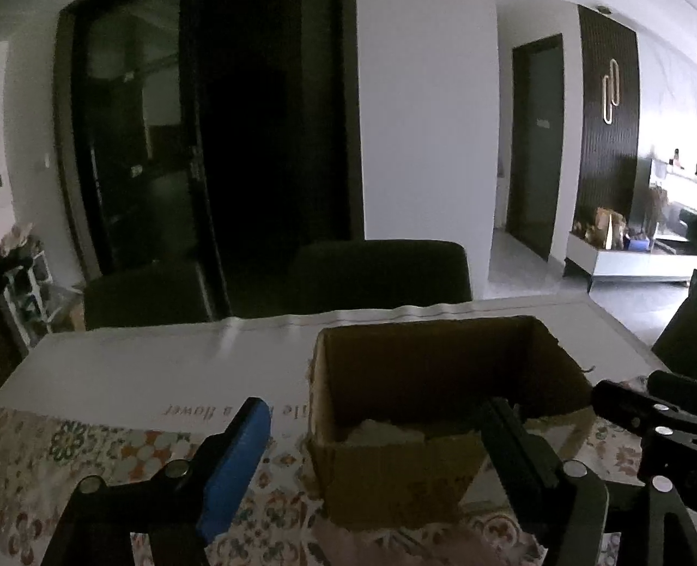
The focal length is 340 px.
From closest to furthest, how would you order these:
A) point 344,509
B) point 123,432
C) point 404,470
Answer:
point 404,470
point 344,509
point 123,432

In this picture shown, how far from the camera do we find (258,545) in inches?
9.87

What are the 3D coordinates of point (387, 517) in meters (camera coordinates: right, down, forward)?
(0.032, 0.211, 0.248)

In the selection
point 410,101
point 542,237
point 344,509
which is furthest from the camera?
point 542,237

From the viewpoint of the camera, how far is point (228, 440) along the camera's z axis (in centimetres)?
9.0

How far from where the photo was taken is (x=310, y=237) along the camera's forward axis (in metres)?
1.601

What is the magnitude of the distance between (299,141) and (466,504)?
147.9cm

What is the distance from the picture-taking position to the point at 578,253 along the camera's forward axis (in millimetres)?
2112

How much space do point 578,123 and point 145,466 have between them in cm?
295.4

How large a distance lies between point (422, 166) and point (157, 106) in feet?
4.190

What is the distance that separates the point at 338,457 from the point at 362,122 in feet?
4.213

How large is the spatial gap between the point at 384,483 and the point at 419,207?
1.304 m

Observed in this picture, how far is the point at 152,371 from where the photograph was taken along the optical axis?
519mm

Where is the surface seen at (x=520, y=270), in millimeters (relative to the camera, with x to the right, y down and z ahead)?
(1433, -129, 2557)

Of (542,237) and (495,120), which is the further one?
(542,237)

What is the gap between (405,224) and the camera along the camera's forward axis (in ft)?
4.699

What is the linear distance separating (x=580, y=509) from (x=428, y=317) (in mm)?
574

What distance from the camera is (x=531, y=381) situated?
1.041 feet

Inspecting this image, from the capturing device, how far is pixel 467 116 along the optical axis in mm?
1228

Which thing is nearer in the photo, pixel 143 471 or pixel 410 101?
pixel 143 471

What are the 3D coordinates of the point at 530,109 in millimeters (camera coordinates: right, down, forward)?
(1781, -1815, 2708)

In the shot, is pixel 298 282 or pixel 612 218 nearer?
pixel 298 282

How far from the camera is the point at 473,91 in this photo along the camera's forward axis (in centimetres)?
118.0
